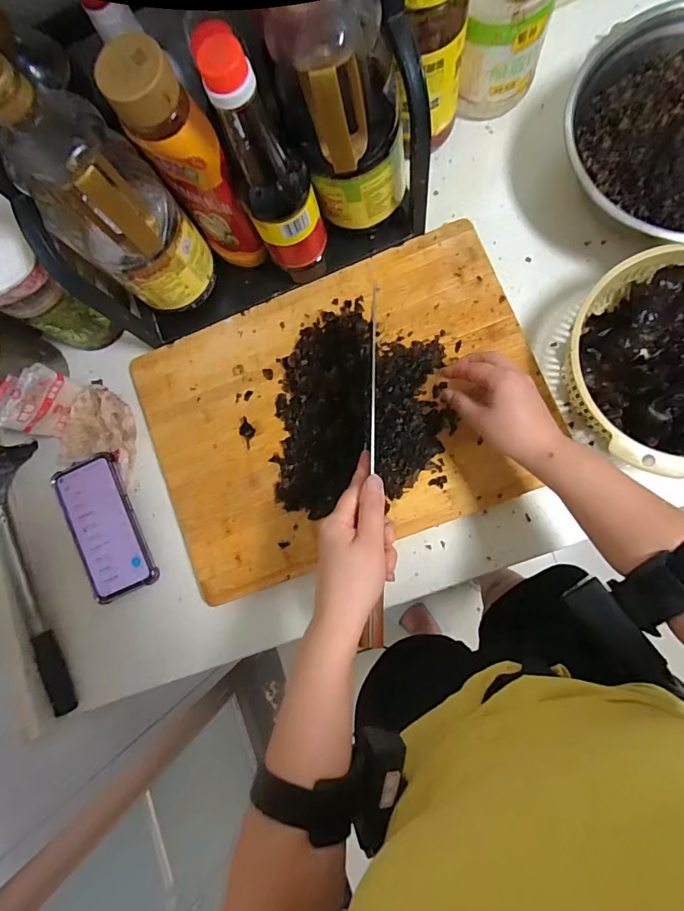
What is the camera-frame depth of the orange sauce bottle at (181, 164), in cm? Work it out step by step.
Opposite edges: (112, 39), (257, 267)
Actual size across the line of sight ≈ 24.4 cm
Apparent size = √((257 - 112)² + (267 - 39)²) = 270 px
Focal length ≈ 450 px
Depth = focal length · actual size / apparent size = 450 · 24.4 / 270 = 40.7 cm
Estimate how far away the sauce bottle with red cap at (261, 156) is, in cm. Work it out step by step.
Opposite edges: (218, 31), (308, 282)
Actual size across the line of sight ≈ 23.8 cm
Apparent size = √((308 - 218)² + (282 - 31)²) = 267 px
Depth = focal length · actual size / apparent size = 450 · 23.8 / 267 = 40.1 cm
